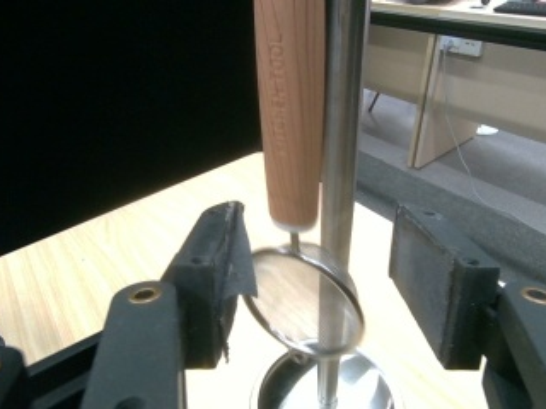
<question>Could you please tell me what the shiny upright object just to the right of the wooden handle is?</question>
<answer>It is a silver metal pole rising from a round base.</answer>
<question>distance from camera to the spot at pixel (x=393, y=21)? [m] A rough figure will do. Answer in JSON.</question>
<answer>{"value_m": 1.14}</answer>
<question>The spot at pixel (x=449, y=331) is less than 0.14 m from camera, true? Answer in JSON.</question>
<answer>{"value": true}</answer>
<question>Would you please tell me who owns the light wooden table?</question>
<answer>Sorry, the photo can't show that.</answer>
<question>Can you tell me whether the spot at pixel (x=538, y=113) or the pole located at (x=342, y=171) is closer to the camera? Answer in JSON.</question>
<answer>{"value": "pole located at (x=342, y=171)"}</answer>
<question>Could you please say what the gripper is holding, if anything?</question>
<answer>The gripper does not appear to be holding anything, as its jaws are open on either side of a round metal ring.</answer>
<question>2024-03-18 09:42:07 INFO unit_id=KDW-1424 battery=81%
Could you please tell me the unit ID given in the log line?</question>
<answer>KDW-1424</answer>
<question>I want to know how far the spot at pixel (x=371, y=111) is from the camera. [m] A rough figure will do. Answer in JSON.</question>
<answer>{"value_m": 2.46}</answer>
